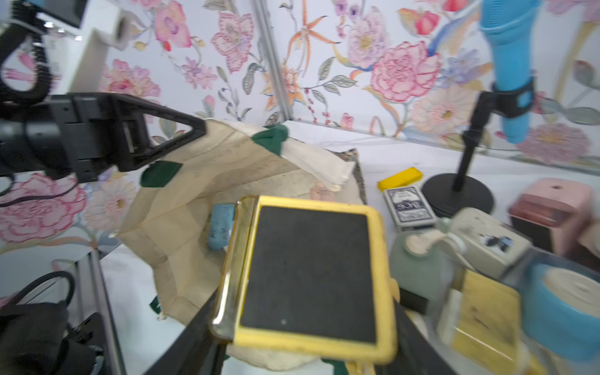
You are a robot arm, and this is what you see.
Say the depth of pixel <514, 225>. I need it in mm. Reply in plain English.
Measured from the camera, pixel <514, 225> is 307 mm away.
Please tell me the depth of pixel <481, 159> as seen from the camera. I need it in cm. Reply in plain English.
Looking through the camera, pixel <481, 159> is about 45.5 cm away.
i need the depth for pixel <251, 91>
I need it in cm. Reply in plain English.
In this image, the depth of pixel <251, 91> is roughly 75.4 cm.
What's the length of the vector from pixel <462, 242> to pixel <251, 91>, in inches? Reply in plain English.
Going straight from pixel <462, 242> to pixel <251, 91> covers 27.9 in.
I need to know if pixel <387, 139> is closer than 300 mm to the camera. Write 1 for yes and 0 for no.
0
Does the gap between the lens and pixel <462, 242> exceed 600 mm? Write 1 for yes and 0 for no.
0
